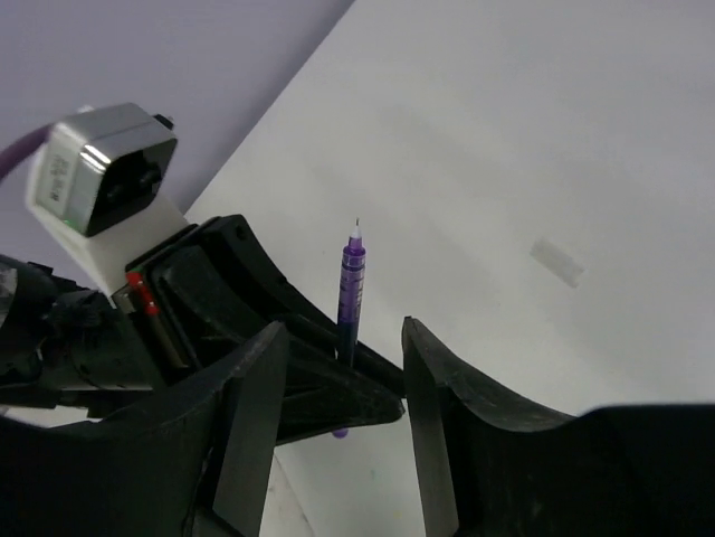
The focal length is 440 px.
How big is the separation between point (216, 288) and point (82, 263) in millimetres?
55

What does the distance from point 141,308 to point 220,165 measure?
508 mm

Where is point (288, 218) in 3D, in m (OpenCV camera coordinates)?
(-0.083, -0.062, 0.518)

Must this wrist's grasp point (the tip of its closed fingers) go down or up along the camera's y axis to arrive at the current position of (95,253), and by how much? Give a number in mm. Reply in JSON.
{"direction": "up", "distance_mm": 27}

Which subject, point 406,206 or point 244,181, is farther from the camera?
point 244,181

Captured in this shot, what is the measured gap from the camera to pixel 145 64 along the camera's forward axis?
52.4 centimetres

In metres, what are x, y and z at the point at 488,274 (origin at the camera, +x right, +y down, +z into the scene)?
(0.105, 0.002, 0.360)

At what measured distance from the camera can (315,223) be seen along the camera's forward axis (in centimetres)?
49.1

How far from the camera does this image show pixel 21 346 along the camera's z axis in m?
0.20

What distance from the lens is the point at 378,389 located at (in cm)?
20.7

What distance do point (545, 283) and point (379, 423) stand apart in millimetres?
190

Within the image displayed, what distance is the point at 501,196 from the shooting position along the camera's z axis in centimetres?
37.8

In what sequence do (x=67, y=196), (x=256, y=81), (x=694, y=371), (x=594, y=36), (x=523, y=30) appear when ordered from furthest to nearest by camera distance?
(x=256, y=81), (x=523, y=30), (x=594, y=36), (x=694, y=371), (x=67, y=196)

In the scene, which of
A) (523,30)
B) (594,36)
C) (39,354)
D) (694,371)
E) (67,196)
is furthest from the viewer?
(523,30)

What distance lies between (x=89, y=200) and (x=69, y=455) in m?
0.14

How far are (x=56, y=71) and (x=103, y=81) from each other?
0.04 meters

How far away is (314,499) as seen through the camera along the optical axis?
37.7cm

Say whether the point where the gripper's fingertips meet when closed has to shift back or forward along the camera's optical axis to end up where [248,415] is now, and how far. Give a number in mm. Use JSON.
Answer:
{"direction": "back", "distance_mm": 50}

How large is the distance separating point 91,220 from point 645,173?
1.155 feet

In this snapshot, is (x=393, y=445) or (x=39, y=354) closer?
(x=39, y=354)

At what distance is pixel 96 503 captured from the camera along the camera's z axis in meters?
0.05

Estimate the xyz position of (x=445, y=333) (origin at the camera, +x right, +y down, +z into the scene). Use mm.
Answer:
(70, 51, 364)

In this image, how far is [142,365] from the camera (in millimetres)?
196

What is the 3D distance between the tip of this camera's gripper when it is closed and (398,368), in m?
0.08

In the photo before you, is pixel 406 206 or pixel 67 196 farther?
pixel 406 206

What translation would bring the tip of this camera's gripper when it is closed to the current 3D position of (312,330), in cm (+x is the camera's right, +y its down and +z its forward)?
(-1.8, 0.9, 6.6)

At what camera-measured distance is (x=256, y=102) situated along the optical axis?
625 millimetres
